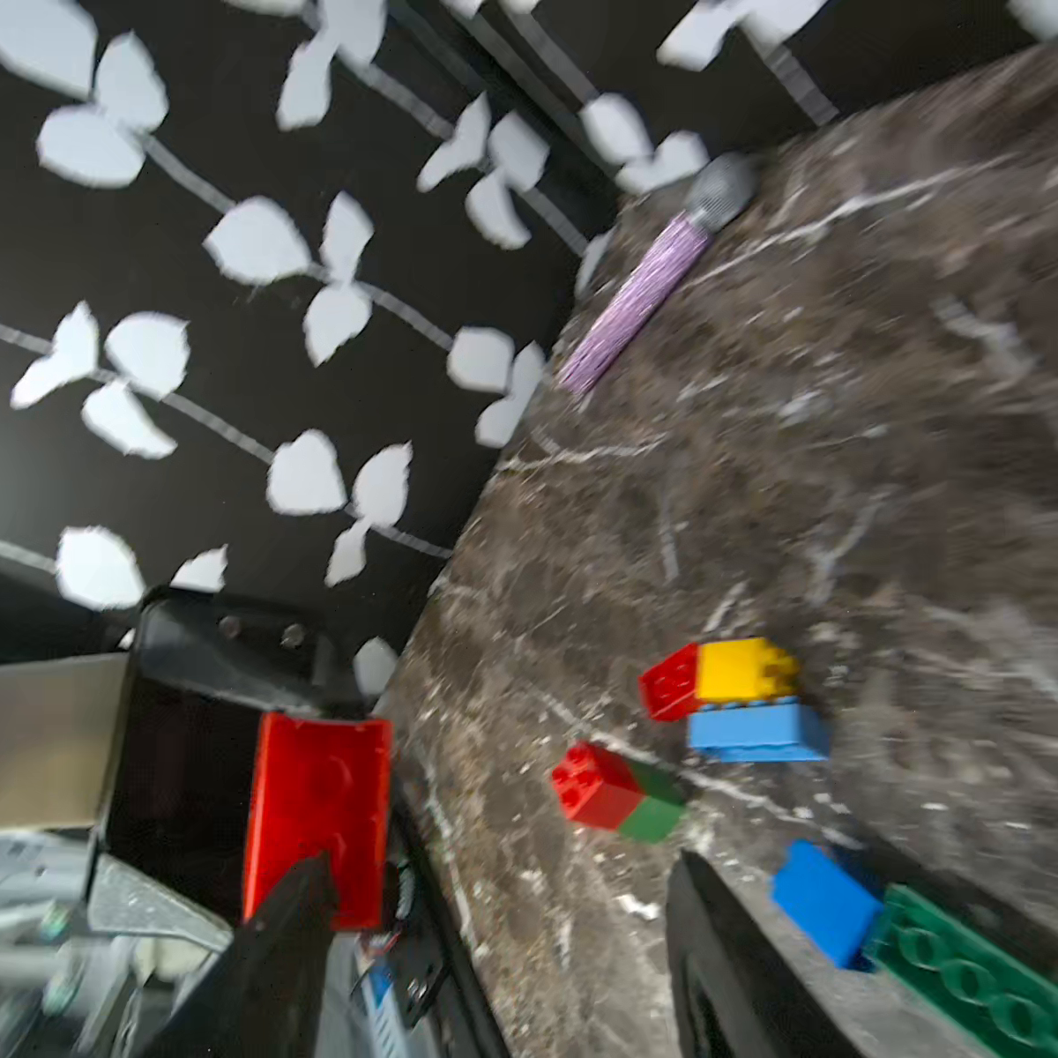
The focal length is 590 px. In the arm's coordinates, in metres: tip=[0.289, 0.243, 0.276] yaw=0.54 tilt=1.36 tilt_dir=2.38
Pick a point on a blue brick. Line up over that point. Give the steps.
Blue brick: pixel (822, 897)
Where the gripper would land: (1033, 1038)
Gap right in the picture ≈ -0.052 m
Gap up in the picture ≈ 0.050 m
Picture right, in the arm's axes = (cos(yaw), sin(yaw)) = (cos(0.54), sin(0.54)) = (0.858, 0.514)
Picture up, in the arm's axes = (-sin(yaw), cos(yaw)) = (-0.514, 0.858)
Move = gap right × picture right + gap up × picture up = -0.052 × (0.858, 0.514) + 0.050 × (-0.514, 0.858) = (-0.070, 0.016) m
Target = tip + move = (0.289, 0.243) + (-0.070, 0.016) = (0.219, 0.259) m
Length of the move = √((-0.070)² + 0.016²) = 0.072 m
Lined up to begin with (within 0.02 m)? 0.072 ≥ 0.02, so no
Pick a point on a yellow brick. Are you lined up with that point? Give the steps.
Yellow brick: pixel (745, 670)
Where the gripper would land: (1033, 1038)
Gap right in the picture ≈ -0.051 m
Gap up in the picture ≈ 0.158 m
Picture right, in the arm's axes = (cos(yaw), sin(yaw)) = (cos(0.54), sin(0.54)) = (0.858, 0.514)
Picture up, in the arm's axes = (-sin(yaw), cos(yaw)) = (-0.514, 0.858)
Move = gap right × picture right + gap up × picture up = -0.051 × (0.858, 0.514) + 0.158 × (-0.514, 0.858) = (-0.125, 0.109) m
Target = tip + move = (0.289, 0.243) + (-0.125, 0.109) = (0.164, 0.352) m
Length of the move = √((-0.125)² + 0.109²) = 0.166 m
Lined up (within 0.02 m)? 0.166 ≥ 0.02, so no
